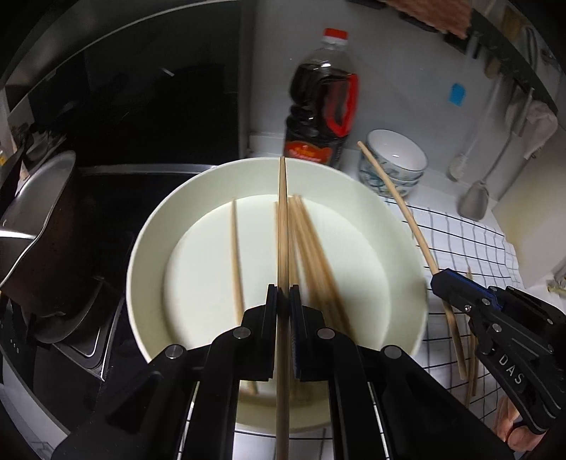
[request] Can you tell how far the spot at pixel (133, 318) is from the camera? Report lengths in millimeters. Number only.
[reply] 134
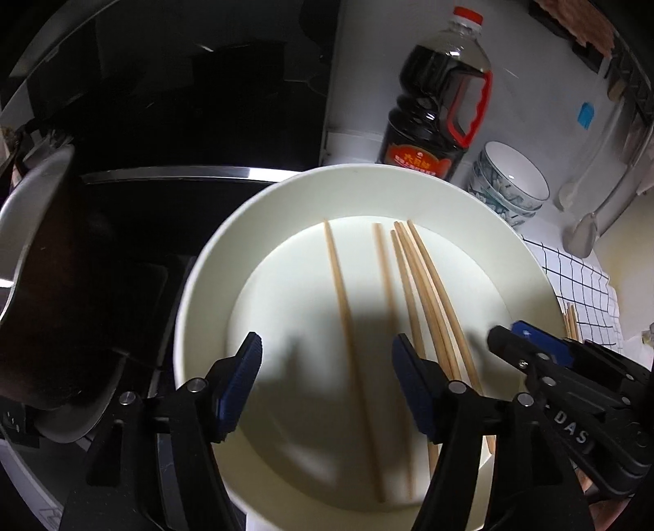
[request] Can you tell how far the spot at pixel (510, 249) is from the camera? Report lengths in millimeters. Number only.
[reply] 197
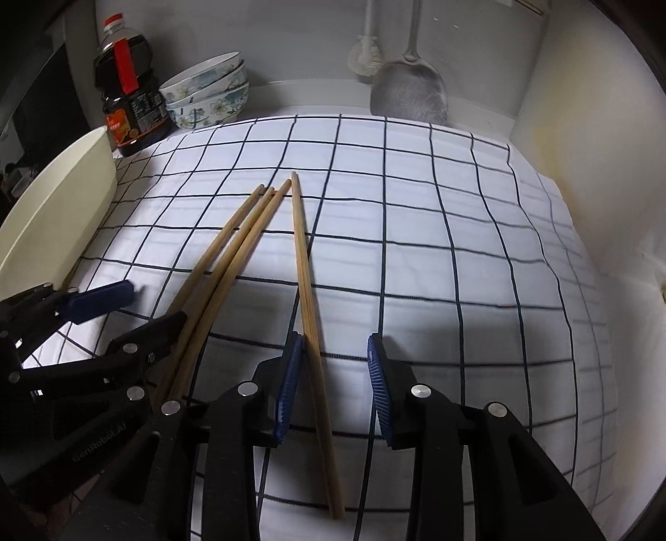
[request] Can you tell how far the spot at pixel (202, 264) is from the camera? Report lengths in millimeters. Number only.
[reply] 152
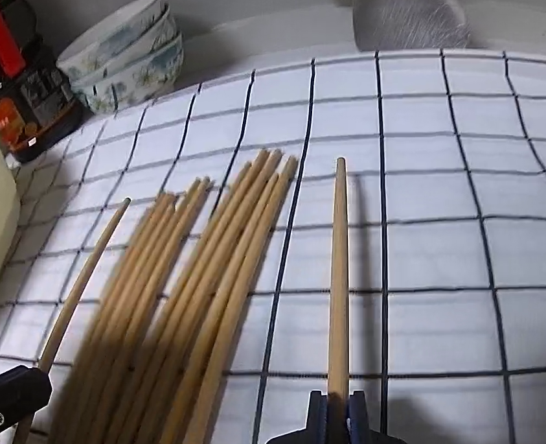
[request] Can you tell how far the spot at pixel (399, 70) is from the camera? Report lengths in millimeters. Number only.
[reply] 266
